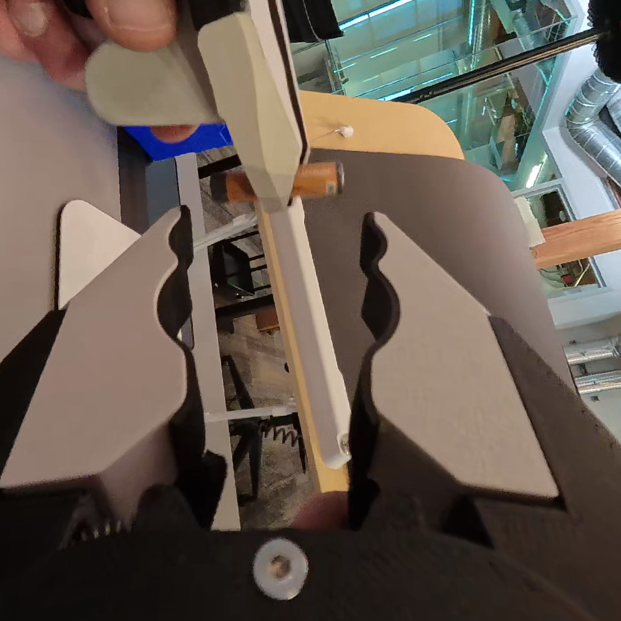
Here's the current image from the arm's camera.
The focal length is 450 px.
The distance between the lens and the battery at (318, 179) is 13.7 centimeters.
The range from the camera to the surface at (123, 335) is 8.4 centimeters.
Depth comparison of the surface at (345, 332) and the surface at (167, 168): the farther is the surface at (167, 168).
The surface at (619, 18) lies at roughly 153.8 centimeters from the camera.
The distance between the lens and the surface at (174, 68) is 11.7 centimeters.
